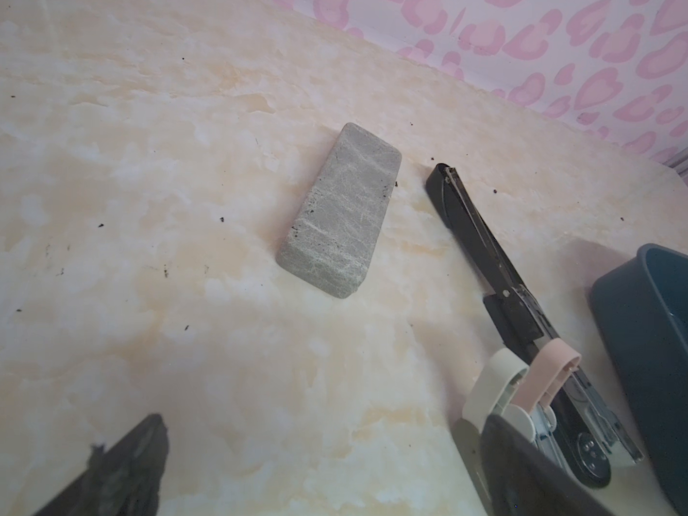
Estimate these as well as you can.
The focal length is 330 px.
Which direction and how far sideways to align the fingertips with the grey speckled block at [327, 248]? 0.3 in right
Is the dark blue tray at [648, 303] on the gripper's right or left side? right
Question for the scene: gripper goes 4 in ahead in its facing direction — is the dark blue tray at [648, 303] still beyond it? Yes or no? yes
Give me the depth of the grey speckled block at [327, 248]. about 9.3 in
